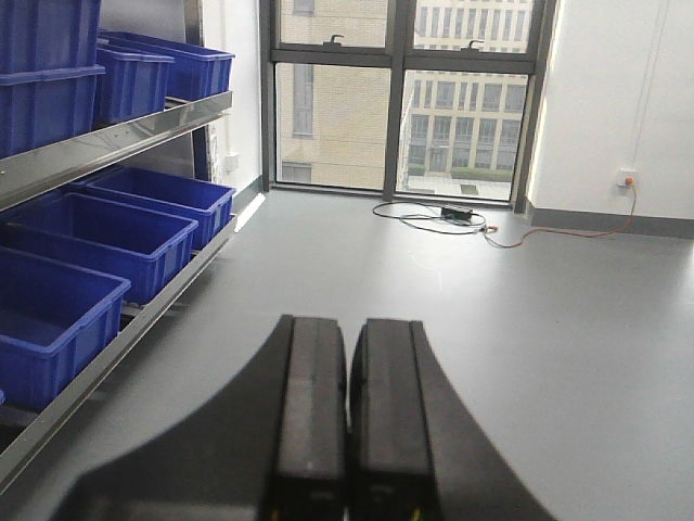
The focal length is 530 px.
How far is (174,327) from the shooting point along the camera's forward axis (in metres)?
1.843

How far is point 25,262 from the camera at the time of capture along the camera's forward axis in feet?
4.454

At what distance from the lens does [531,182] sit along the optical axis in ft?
10.279

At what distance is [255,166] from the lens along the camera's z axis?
3.298 meters

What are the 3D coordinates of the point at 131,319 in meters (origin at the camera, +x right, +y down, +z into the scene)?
(-0.567, 0.234, 1.458)

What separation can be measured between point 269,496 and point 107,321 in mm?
1371

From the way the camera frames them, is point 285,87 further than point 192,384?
Yes

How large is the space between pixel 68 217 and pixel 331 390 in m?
1.923

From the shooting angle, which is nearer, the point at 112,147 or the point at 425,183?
the point at 112,147

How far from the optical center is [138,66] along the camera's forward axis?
4.458 ft

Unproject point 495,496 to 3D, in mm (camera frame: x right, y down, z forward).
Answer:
(21, 35, 70)

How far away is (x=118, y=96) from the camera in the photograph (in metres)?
1.309

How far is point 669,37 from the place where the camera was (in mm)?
2672

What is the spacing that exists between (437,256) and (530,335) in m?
0.744

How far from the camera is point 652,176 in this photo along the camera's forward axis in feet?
9.448

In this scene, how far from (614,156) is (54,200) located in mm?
2688

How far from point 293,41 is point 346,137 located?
67.6 cm

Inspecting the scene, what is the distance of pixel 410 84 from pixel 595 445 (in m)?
2.406

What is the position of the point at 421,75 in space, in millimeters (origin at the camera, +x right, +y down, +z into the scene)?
(499, -965, 3243)

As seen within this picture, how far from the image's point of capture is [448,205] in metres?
3.314

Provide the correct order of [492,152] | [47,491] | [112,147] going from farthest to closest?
[492,152], [112,147], [47,491]

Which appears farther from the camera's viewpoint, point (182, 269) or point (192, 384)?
point (182, 269)

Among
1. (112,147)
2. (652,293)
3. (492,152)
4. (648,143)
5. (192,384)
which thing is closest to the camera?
(112,147)
